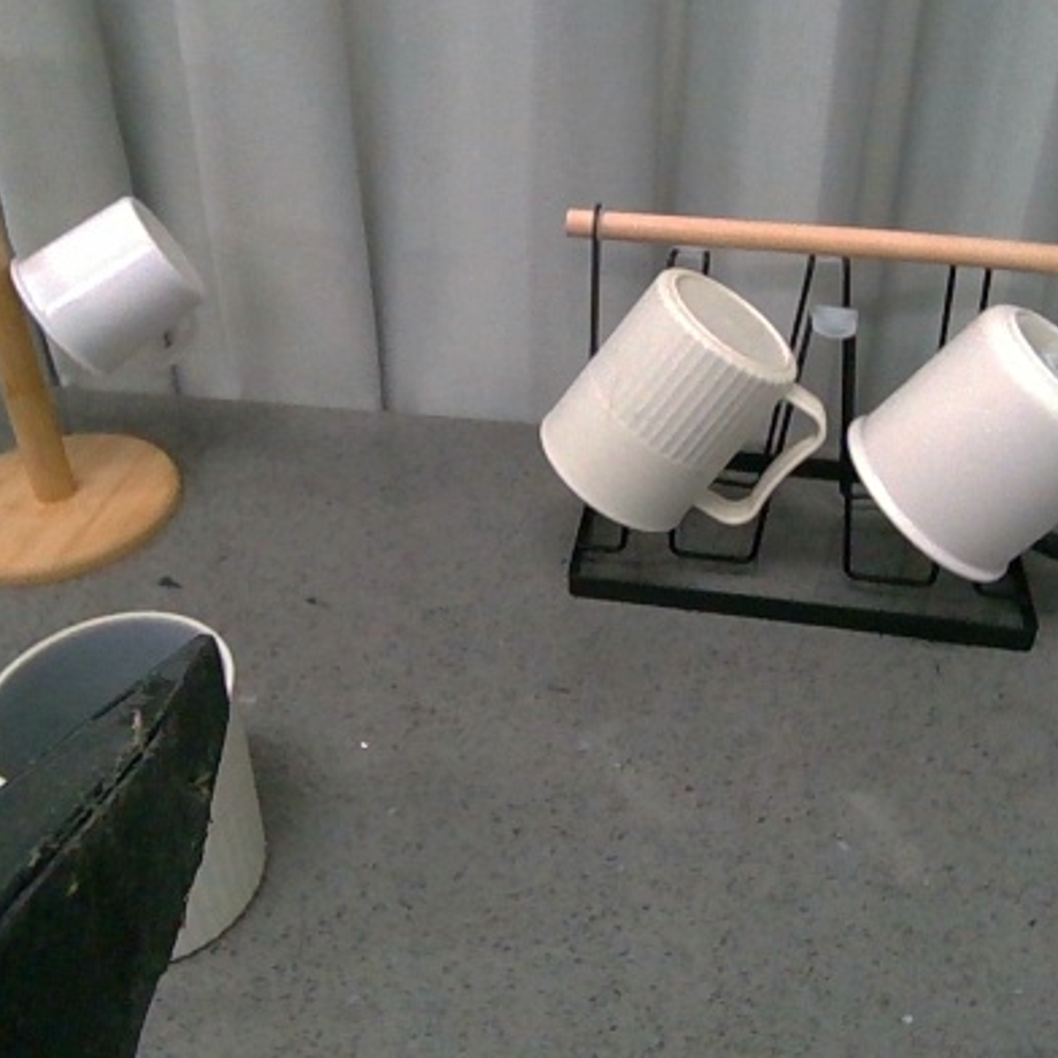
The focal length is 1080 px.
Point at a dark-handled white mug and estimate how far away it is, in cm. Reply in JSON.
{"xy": [994, 446], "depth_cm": 43.1}
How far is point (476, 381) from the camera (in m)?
0.69
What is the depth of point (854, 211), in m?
0.61
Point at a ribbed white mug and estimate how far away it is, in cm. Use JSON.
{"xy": [670, 408], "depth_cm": 45.9}
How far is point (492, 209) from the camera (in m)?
0.62
